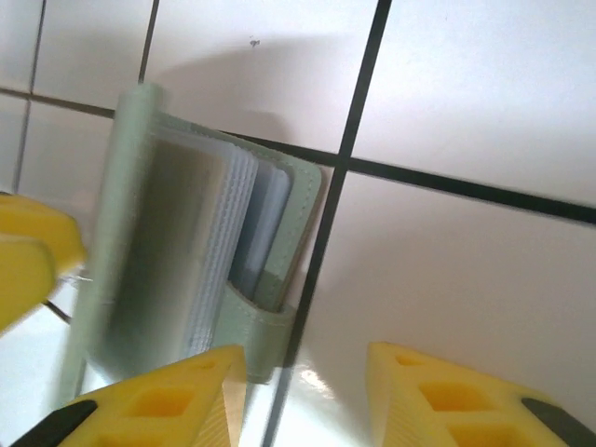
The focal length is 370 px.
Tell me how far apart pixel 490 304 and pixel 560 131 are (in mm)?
39

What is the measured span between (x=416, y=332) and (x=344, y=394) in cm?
2.7

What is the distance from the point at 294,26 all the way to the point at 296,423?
118 mm

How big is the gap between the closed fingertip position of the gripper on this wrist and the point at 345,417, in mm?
21

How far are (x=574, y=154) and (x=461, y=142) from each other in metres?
0.022

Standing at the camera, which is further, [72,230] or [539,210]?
[72,230]

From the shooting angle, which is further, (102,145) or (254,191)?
(102,145)

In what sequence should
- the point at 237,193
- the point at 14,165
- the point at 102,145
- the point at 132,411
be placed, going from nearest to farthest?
1. the point at 132,411
2. the point at 237,193
3. the point at 102,145
4. the point at 14,165

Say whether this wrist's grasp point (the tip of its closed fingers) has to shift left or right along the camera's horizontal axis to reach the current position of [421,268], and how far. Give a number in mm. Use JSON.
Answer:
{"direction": "right", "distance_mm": 28}

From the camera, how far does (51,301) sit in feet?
0.607

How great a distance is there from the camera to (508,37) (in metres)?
0.081

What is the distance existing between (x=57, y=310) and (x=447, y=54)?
0.200 metres

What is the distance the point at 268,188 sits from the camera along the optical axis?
10.2cm

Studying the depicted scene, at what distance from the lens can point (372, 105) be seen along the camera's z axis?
0.318 feet

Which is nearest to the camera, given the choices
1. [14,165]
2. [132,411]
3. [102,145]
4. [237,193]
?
[132,411]

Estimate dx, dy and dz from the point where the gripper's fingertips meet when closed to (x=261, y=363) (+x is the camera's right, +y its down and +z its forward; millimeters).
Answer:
(-12, 4, 10)

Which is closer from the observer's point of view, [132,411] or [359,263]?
[132,411]

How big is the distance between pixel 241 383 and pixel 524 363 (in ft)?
0.208

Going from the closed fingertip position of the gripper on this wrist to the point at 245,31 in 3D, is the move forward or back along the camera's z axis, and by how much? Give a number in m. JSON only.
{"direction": "forward", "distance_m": 0.028}

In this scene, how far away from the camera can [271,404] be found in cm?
11.1

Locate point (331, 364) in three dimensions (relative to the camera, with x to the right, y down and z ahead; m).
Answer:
(0.009, 0.038, 0.101)

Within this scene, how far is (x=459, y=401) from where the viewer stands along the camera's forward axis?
7.1cm

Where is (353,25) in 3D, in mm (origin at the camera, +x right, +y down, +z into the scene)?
(15, -56, 101)

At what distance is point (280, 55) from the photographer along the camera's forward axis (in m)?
0.113

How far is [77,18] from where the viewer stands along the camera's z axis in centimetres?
17.9

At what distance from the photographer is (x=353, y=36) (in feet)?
0.330

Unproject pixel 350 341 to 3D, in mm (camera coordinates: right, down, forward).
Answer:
(14, 31, 99)
